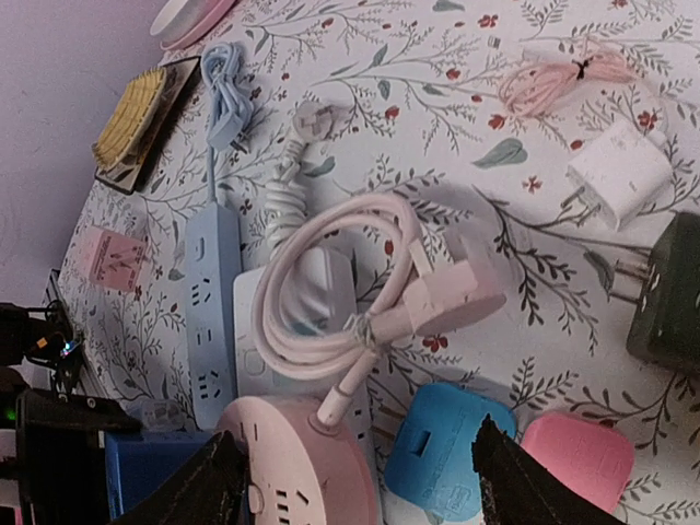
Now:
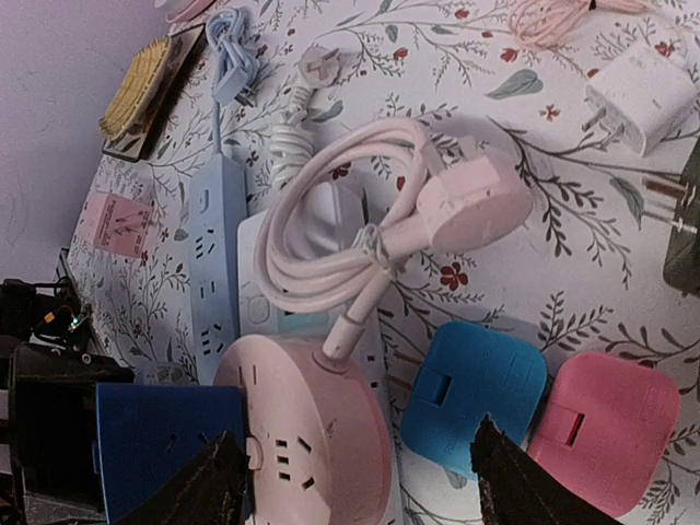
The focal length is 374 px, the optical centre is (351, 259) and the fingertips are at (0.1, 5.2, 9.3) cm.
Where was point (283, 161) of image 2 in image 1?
[277, 221]
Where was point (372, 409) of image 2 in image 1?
[360, 465]
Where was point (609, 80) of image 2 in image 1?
[590, 161]
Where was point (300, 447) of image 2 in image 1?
[298, 499]
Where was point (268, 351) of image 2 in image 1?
[267, 413]
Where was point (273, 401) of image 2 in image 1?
[273, 457]
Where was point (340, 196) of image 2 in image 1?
[331, 261]
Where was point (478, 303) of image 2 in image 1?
[456, 365]
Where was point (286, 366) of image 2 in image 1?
[283, 428]
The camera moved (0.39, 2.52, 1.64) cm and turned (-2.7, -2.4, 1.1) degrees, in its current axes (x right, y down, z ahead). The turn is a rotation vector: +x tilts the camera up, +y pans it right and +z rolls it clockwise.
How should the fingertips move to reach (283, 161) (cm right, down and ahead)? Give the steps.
In image 1: (277, 221)
Lens distortion: small
With the camera's turn undone = (277, 221) rotated by (2.7, 2.4, -1.1) degrees = (292, 205)
Disparity in y = 205 - 161 = 44 px
Pixels from centre = 205 - 259 = -54 px
Depth = (focal length × move down - pixels from centre × move ahead) / disparity = (374 × 2.52 - (-54) × 1.64) / 44 = (942.48 - (-88.56)) / 44 = 1031.04 / 44 = 23.4 cm
Right of the camera ≈ -4.4 cm
Down from the camera ≈ -6.4 cm
From the fingertips = (right, down, depth) - fingertips = (-4.4, -6.4, 23.4) - (0.1, 5.2, 9.3) = (-4.5, -11.6, 14.1) cm
Is that point where the fingertips would close? no
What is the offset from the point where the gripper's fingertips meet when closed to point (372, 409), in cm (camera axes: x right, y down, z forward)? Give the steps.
In image 1: (360, 465)
Lens distortion: too large to triangulate
Depth ≈ 13.3 cm
Right of the camera ≈ 0.8 cm
Down from the camera ≈ 5.6 cm
From the fingertips = (right, down, depth) - fingertips = (0.8, 5.6, 13.3) - (0.1, 5.2, 9.3) = (0.7, 0.4, 4.0) cm
Is that point where the fingertips would close? no
